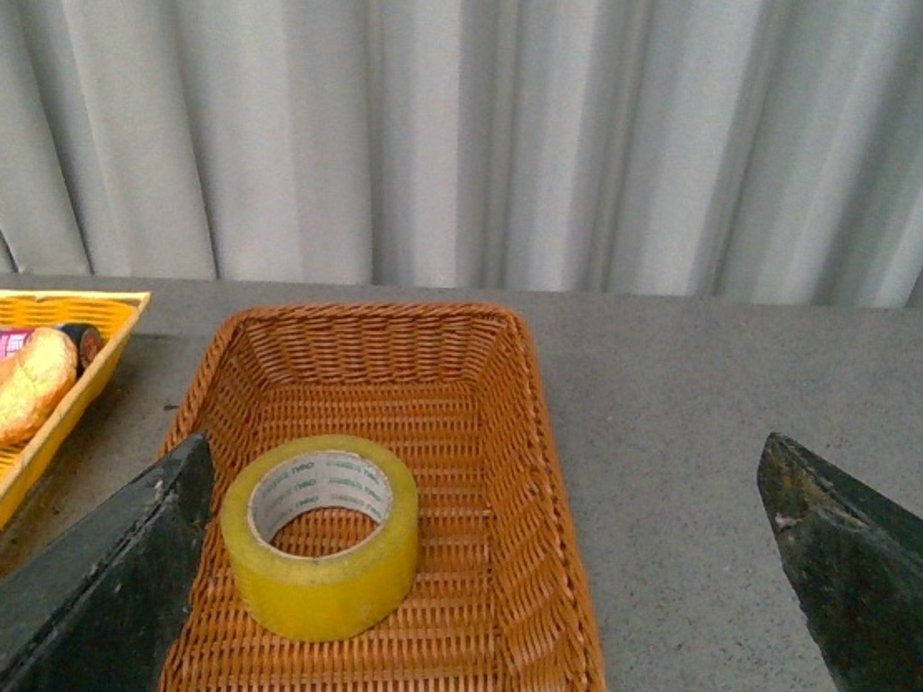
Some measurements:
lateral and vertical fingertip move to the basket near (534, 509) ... Right 5.9 cm / down 22.8 cm.
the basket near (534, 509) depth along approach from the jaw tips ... 19.7 cm.
